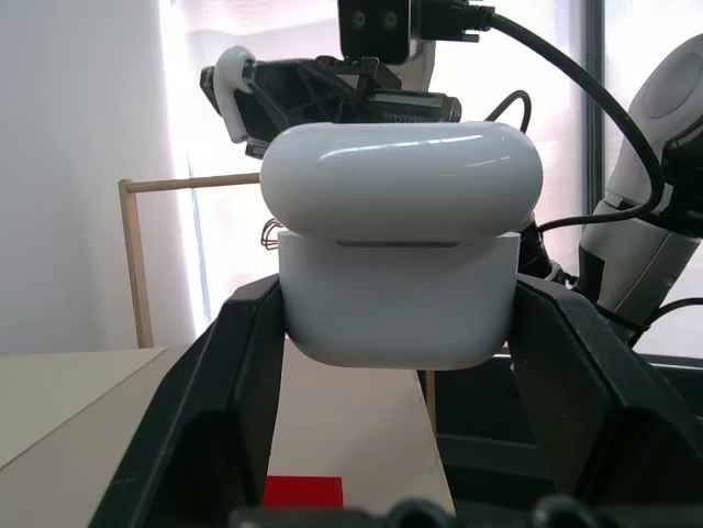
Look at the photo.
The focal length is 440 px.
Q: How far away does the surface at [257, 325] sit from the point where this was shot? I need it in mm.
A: Its depth is about 77 mm.
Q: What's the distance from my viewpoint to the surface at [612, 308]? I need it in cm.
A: About 31.6 cm.
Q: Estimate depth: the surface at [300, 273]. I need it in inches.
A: Around 3.5 in.
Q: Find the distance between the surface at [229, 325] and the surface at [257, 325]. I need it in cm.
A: I get 0.5 cm.
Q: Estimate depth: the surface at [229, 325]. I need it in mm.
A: The camera is 75 mm from the surface at [229, 325].
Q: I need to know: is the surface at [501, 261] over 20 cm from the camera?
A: no
